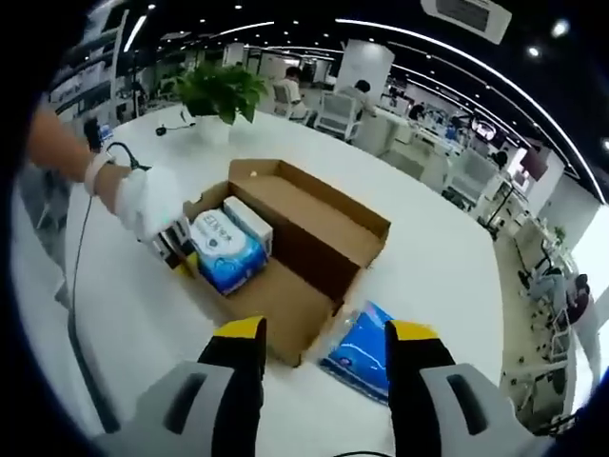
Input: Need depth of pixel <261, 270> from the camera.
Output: 33.2 centimetres
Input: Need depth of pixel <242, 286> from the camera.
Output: 30.2 centimetres
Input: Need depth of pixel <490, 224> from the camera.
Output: 243.0 centimetres
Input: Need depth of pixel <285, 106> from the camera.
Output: 233.7 centimetres
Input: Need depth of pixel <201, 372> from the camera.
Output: 5.3 centimetres
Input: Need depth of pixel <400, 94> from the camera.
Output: 431.0 centimetres
